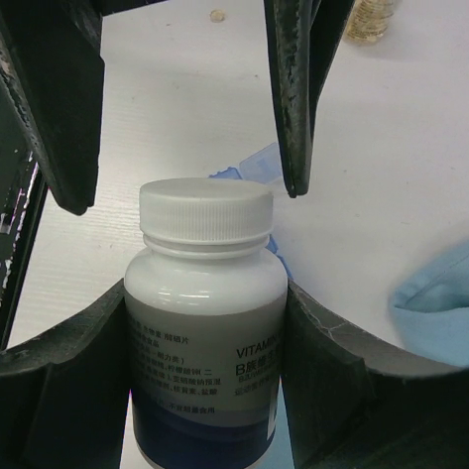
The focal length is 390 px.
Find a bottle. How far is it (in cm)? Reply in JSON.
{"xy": [206, 288], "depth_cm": 9.8}
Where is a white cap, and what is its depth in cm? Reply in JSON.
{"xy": [182, 210], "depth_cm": 9.7}
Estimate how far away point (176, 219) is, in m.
0.098
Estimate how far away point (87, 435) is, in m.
0.083
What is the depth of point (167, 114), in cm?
37.0
